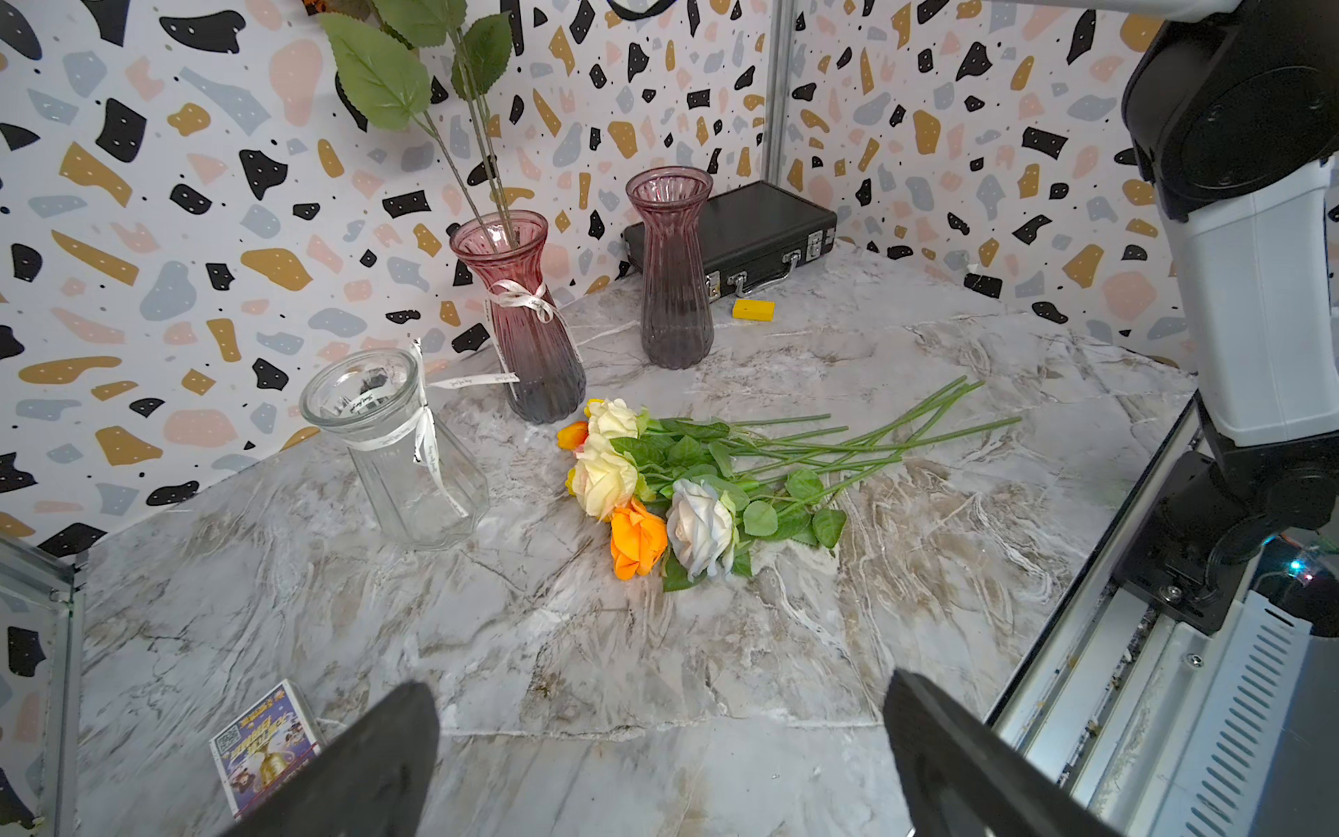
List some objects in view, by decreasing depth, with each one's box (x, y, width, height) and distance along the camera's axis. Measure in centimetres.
1. yellow block: [732, 299, 44, 23]; 69.4 cm
2. clear glass vase: [626, 167, 88, 202]; 60.0 cm
3. orange rose: [557, 421, 32, 30]; 54.7 cm
4. clear glass vase: [450, 210, 136, 214]; 54.7 cm
5. green leafy stem: [612, 377, 408, 214]; 49.2 cm
6. white rose: [588, 399, 52, 40]; 48.2 cm
7. white rose: [570, 434, 68, 86]; 43.6 cm
8. orange rose: [611, 497, 57, 84]; 43.0 cm
9. green leafy stem: [319, 0, 198, 249]; 40.9 cm
10. clear glass vase: [300, 349, 188, 200]; 40.5 cm
11. white rose: [667, 479, 67, 99]; 40.0 cm

